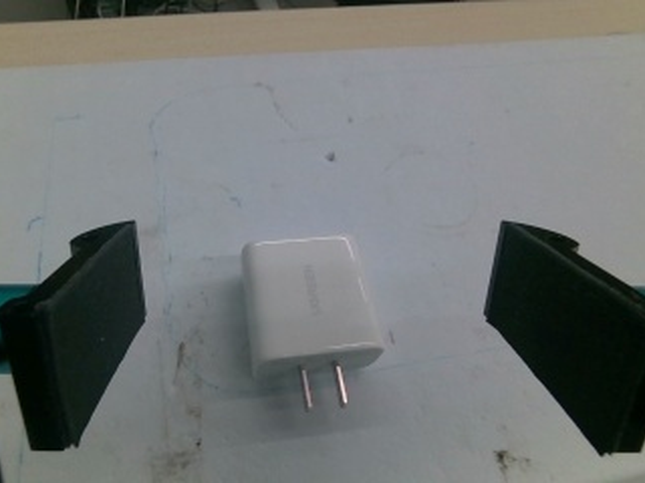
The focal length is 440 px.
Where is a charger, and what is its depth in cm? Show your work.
Position in the image: (309, 312)
Edges: (248, 329), (372, 317)
Span in the image = √((372 - 248)² + (329 - 317)²) = 125 px
Actual span ≈ 4.5 cm
Distance from the camera = focal length · actual span / span in the image = 440 · 4.5 / 125 = 15.8 cm
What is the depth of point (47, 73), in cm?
25.7
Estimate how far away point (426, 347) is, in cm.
18.2
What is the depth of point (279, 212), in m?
0.214
